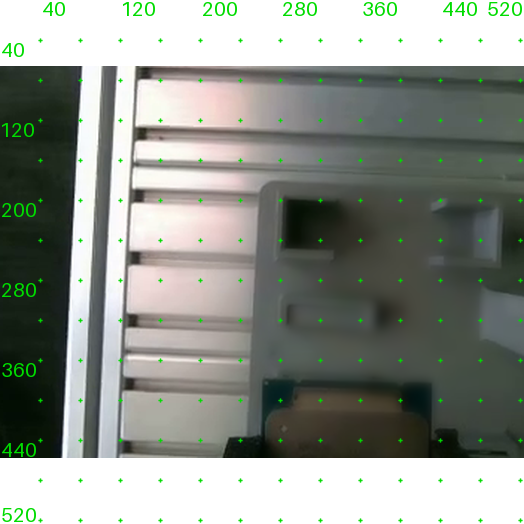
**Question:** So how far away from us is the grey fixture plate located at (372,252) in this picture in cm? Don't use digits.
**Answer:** Thirty-six centimetres

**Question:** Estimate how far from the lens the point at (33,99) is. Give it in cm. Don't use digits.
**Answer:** One hundred twenty-eight centimetres

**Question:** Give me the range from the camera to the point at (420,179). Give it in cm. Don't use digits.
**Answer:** Thirty-seven centimetres

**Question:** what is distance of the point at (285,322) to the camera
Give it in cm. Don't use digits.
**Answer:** Thirty-six centimetres

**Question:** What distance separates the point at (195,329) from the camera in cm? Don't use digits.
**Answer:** Thirty-eight centimetres

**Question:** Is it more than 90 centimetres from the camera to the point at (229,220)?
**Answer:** No

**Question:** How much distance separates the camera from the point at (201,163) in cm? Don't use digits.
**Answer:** Thirty-eight centimetres

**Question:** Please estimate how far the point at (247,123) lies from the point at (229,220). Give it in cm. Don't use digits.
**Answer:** Six centimetres

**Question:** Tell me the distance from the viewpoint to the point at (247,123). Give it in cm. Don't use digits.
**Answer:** Thirty-eight centimetres

